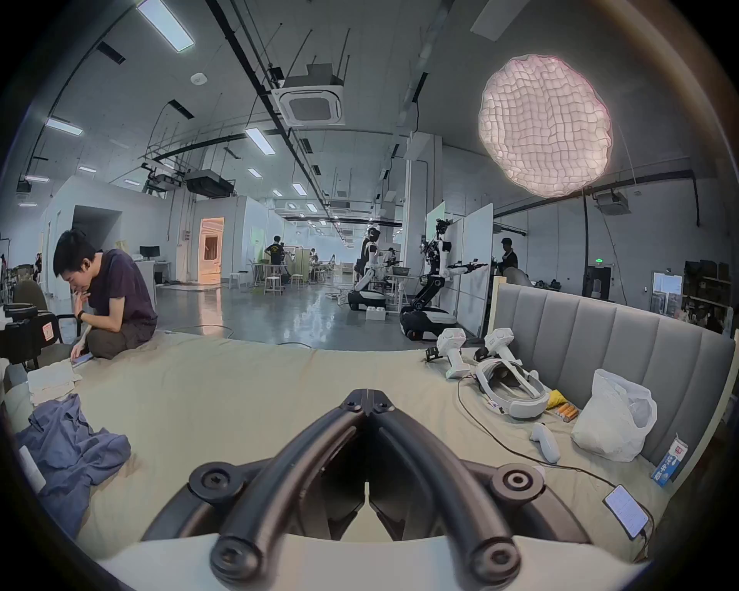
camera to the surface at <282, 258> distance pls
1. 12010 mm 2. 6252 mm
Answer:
2. 6252 mm
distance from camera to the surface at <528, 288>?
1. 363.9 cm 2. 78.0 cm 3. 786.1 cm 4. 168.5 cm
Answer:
2. 78.0 cm
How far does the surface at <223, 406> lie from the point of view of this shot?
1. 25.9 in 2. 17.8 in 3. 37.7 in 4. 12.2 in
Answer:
2. 17.8 in
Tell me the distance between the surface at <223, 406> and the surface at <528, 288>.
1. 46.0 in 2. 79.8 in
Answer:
1. 46.0 in
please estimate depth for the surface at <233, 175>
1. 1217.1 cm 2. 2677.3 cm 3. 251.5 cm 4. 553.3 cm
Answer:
4. 553.3 cm
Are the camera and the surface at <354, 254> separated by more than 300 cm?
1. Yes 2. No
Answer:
1. Yes
